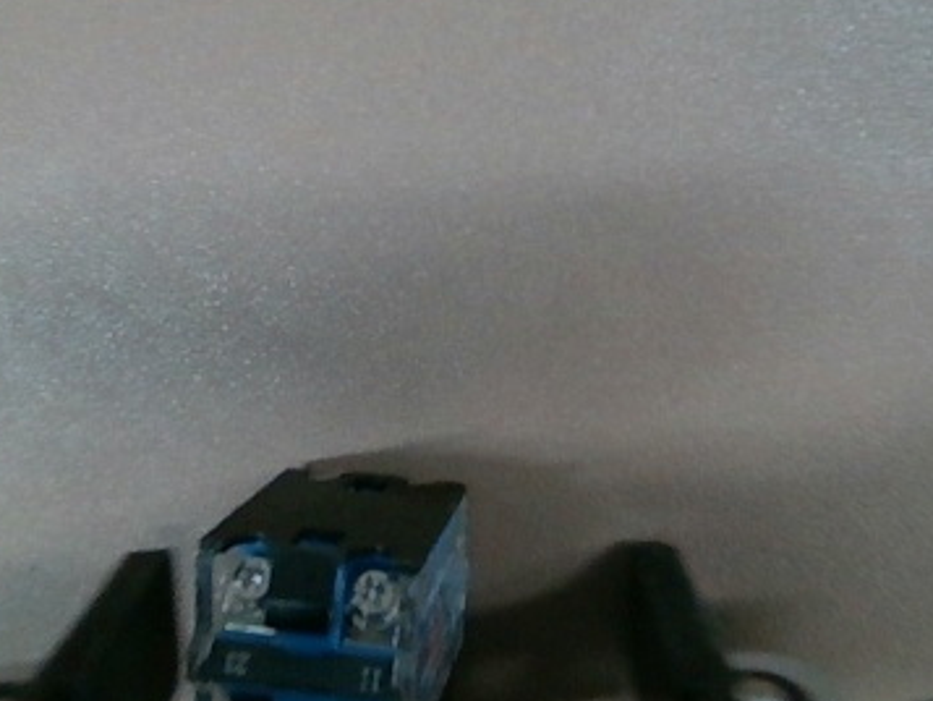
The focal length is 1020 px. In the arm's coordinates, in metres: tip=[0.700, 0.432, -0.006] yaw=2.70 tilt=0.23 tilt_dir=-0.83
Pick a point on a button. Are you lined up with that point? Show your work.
Button: pixel (327, 631)
Going straight down, the gripper lands at: (402, 584)
Gap right in the picture ≈ 0.002 m
Gap up in the picture ≈ 0.010 m (as if seen from straight overhead; perspective puts the point's pixel below the landing spot)
Picture right, in the arm's axes = (cos(yaw), sin(yaw)) = (cos(2.70), sin(2.70)) = (-0.904, 0.427)
Picture up, in the arm's axes = (-sin(yaw), cos(yaw)) = (-0.427, -0.904)
Move = gap right × picture right + gap up × picture up = 0.002 × (-0.904, 0.427) + 0.010 × (-0.427, -0.904) = (-0.006, -0.008) m
New position = tip + move = (0.700, 0.432) + (-0.006, -0.008) = (0.694, 0.424) m
Distance to move = √((-0.006)² + (-0.008)²) = 0.010 m
Lined up (within 0.02 m)? 0.010 < 0.02, so yes
